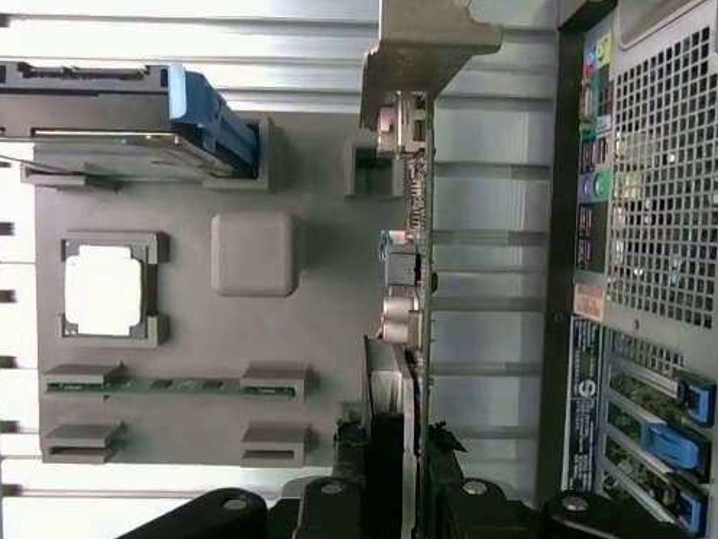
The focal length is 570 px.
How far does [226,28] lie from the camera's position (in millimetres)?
330

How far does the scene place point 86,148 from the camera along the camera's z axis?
202mm

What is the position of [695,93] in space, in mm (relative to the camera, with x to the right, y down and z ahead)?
(130, -68, 217)

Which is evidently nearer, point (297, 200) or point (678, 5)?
point (678, 5)

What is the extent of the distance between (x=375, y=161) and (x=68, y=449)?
235 millimetres

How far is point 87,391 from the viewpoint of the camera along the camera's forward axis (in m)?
0.31

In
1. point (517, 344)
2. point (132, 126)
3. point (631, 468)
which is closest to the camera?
point (132, 126)

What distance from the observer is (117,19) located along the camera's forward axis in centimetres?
33.0

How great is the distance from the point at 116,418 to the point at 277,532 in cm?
27.5

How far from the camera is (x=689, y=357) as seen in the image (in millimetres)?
213

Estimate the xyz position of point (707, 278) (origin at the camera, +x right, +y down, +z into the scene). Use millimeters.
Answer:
(126, 3, 204)

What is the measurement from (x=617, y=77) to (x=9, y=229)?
34.7 cm

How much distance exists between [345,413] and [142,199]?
0.17 meters

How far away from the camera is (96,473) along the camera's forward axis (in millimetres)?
350

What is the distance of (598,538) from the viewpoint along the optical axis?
0.09m

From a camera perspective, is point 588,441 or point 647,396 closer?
point 647,396

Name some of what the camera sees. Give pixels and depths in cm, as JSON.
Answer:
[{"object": "case", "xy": [686, 206], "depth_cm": 22.0}, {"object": "bare worktop", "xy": [268, 3], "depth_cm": 32.8}, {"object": "tray", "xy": [326, 309], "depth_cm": 33.8}, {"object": "gpu", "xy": [407, 280], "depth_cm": 14.8}]

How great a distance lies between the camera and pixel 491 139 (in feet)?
1.10
